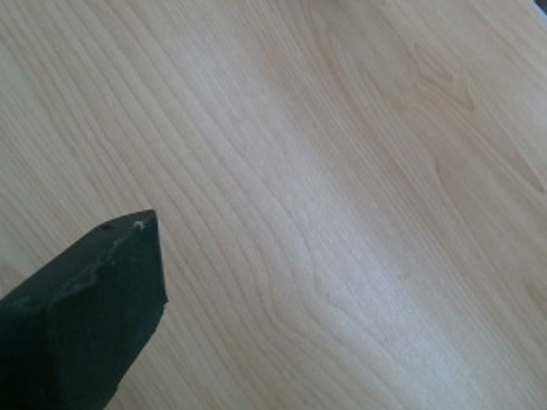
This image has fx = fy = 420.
the surface at <474, 308> range from camera (inches): 9.1
the surface at <461, 181> depth estimate (inches): 10.0
the surface at <135, 374> observed depth (inches): 8.4
